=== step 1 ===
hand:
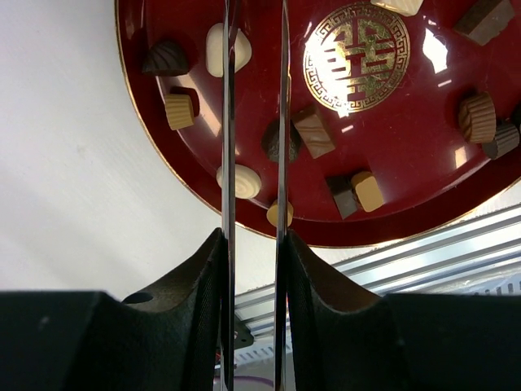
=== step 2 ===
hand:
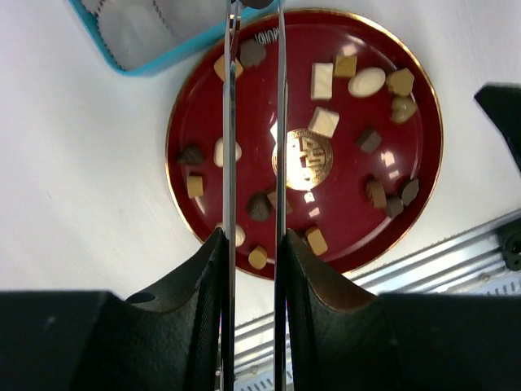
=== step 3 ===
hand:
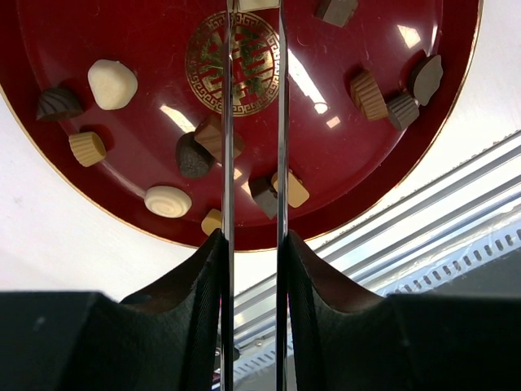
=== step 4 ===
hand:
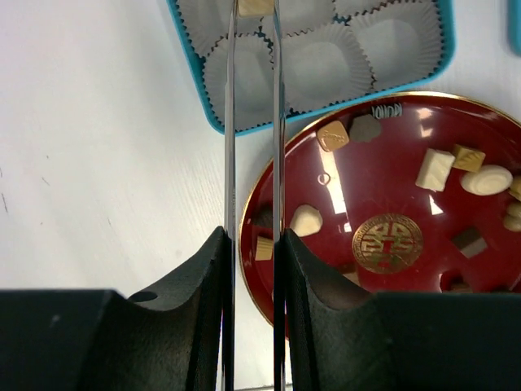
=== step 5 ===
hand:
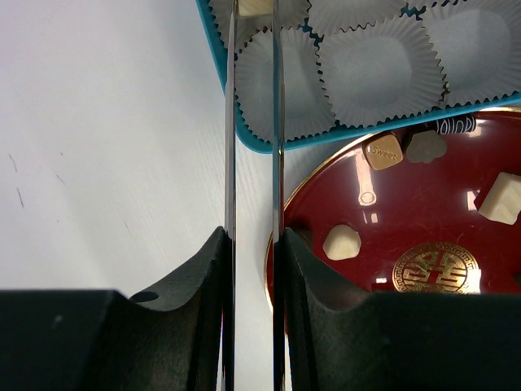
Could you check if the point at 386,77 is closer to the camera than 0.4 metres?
Yes.
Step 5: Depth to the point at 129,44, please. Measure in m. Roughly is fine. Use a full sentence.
The point at 129,44 is at a depth of 0.26 metres.
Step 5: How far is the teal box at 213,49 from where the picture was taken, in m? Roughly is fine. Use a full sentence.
From the lens, the teal box at 213,49 is about 0.20 metres away.
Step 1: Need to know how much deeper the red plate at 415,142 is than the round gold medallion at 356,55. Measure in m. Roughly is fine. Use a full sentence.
From the camera, the red plate at 415,142 is more distant than the round gold medallion at 356,55 by 0.03 metres.
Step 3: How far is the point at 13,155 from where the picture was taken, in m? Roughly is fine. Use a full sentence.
The camera is separated from the point at 13,155 by 0.26 metres.
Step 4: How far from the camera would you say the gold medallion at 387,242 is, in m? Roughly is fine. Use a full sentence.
From the lens, the gold medallion at 387,242 is about 0.33 metres away.
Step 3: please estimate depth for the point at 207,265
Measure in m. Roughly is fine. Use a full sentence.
Along the camera's viewing axis, the point at 207,265 is 0.10 metres out.
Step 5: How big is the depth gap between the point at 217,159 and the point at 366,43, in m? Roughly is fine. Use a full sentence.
The depth of the point at 217,159 minus the depth of the point at 366,43 comes out to 0.07 metres.
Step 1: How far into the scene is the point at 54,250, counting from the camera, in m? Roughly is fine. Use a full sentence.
The distance between the camera and the point at 54,250 comes out to 0.34 metres.
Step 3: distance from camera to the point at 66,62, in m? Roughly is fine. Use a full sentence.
The range from the camera to the point at 66,62 is 0.22 metres.
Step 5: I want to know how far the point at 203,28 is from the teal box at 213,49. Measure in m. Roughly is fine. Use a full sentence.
The segment joining the point at 203,28 and the teal box at 213,49 has a length of 0.06 metres.
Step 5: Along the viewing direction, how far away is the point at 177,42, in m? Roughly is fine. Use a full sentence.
The depth of the point at 177,42 is 0.25 metres.
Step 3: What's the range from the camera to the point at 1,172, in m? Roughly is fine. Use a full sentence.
The point at 1,172 is at a depth of 0.27 metres.
